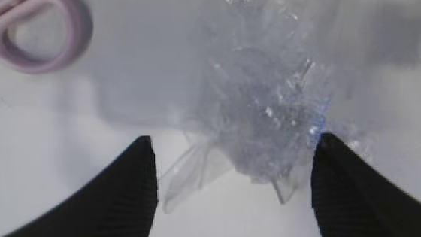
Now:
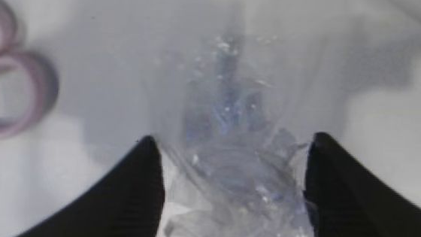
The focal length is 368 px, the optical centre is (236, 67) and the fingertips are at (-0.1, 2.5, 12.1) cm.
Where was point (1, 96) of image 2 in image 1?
[40, 33]
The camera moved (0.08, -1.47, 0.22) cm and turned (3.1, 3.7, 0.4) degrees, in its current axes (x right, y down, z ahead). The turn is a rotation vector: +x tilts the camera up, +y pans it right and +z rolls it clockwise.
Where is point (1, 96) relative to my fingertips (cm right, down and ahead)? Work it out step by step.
In image 1: (40, 33)
Lens distortion: small
Corrected for the turn = (40, 33) rotated by (-3.1, -3.7, -0.4) degrees = (9, 54)
Shift in y = 54 - 96 = -42 px
Pixels from centre = 54 - 67 = -13 px
Depth = (focal length * move down - pixels from centre * move ahead) / shift = (368 * (-1.47) - (-13) * 0.22) / (-42) = (-540.96 - (-2.86)) / (-42) = -538.1 / (-42) = 12.8 cm
Right of the camera = (x - centre x) * depth / focal length = (1 - 236) * 12.8 / 368 = -8.2 cm
Down from the camera = (y - centre y) * depth / focal length = (96 - 67) * 12.8 / 368 = 1.0 cm
Offset = (right, down, depth) - fingertips = (-8.2, 1.0, 12.8) - (-0.1, 2.5, 12.1) = (-8.1, -1.5, 0.7) cm
Between the fingers? no
